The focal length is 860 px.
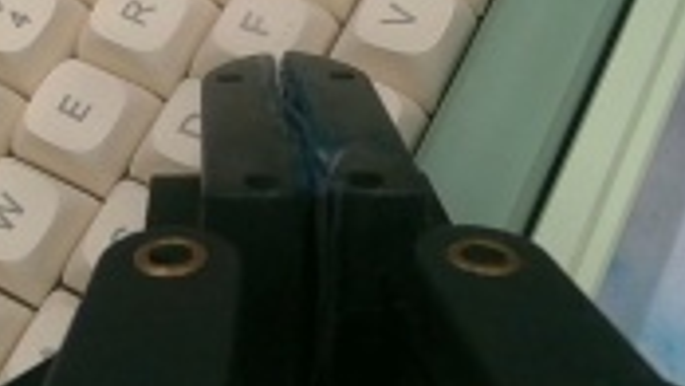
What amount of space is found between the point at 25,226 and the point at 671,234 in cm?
9.9

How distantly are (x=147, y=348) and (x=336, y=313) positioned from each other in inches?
1.03

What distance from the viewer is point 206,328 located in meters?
0.068

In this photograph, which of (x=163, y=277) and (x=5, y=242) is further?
(x=5, y=242)

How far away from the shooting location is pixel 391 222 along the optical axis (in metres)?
0.086

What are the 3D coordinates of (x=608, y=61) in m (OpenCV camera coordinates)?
(0.038, -0.019, 0.132)

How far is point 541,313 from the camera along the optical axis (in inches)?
2.88

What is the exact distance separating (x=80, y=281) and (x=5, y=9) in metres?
0.046

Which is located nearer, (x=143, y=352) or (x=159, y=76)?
(x=143, y=352)

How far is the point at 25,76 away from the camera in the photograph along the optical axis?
127 millimetres

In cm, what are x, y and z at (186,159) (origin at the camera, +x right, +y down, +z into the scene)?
(-2.2, -0.5, 11.5)

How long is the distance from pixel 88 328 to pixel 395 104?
6.6 centimetres

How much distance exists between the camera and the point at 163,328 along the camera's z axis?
0.068 meters

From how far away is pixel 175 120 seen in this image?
0.402 feet

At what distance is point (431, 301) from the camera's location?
0.249ft

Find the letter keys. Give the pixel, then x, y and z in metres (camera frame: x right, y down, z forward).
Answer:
[92,116], at (-0.037, -0.011, 0.123)

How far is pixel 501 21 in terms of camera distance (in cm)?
12.9
